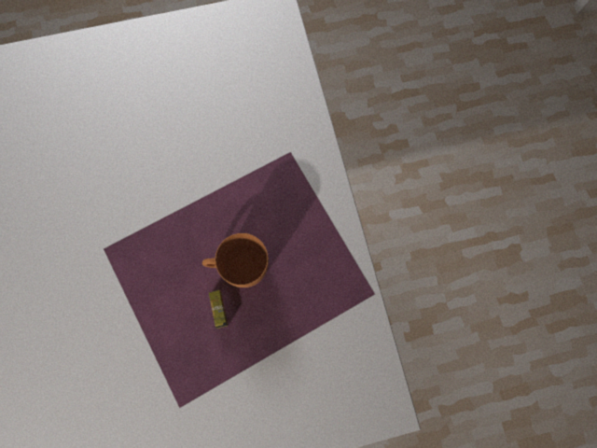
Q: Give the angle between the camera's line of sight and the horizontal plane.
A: 77°
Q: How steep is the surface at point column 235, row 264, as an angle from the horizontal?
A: 0°
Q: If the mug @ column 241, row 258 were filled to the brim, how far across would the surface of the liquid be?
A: 8.9 cm
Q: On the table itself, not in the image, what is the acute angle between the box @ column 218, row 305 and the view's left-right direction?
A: 76°
